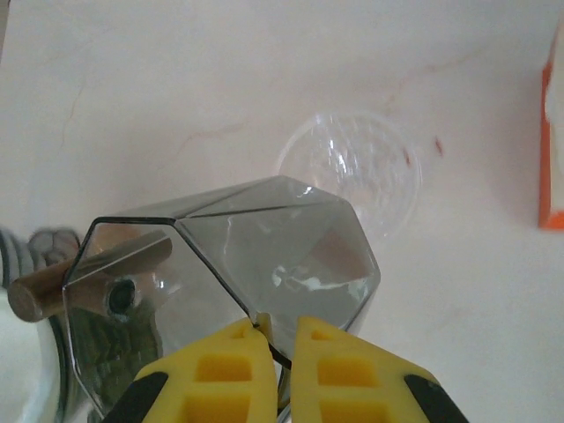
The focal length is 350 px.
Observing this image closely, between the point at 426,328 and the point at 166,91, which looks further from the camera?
the point at 166,91

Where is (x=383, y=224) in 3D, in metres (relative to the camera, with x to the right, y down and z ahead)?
(0.092, 0.011, 0.307)

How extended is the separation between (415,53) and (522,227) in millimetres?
175

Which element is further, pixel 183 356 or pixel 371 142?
pixel 371 142

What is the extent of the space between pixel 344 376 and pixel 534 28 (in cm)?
33.6

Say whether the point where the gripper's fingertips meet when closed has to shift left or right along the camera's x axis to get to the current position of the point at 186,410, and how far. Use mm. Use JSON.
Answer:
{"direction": "left", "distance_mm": 17}

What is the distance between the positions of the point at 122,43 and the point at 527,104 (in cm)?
46.9

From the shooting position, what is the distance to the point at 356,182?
1.052ft

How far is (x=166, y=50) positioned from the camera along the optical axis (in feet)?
1.401

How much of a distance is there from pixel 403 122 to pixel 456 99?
0.046m

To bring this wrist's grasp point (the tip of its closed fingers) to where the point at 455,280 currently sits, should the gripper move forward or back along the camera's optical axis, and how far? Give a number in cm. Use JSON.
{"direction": "forward", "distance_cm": 18.8}

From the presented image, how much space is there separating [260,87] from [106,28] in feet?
0.892

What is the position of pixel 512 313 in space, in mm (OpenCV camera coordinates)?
(179, 79, 265)

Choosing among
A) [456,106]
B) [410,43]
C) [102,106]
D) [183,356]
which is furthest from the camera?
[102,106]

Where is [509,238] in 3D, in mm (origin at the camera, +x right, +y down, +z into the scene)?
(181, 21, 270)

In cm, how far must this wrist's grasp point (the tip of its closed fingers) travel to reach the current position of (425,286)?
23.2

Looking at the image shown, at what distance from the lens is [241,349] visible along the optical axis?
72mm

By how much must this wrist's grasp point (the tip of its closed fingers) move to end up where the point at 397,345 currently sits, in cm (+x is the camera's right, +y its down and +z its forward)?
(9.9, 8.0, 20.0)

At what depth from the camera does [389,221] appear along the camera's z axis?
1.004 feet

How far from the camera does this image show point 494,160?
0.917ft

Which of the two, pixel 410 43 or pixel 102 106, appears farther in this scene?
pixel 102 106

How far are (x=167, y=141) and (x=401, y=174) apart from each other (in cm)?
26.8

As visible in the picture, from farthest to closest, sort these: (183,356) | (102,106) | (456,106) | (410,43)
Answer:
1. (102,106)
2. (410,43)
3. (456,106)
4. (183,356)

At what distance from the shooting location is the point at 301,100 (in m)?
0.350

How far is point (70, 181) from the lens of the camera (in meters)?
0.470

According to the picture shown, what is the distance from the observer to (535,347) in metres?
0.257

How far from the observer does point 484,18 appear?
293 mm
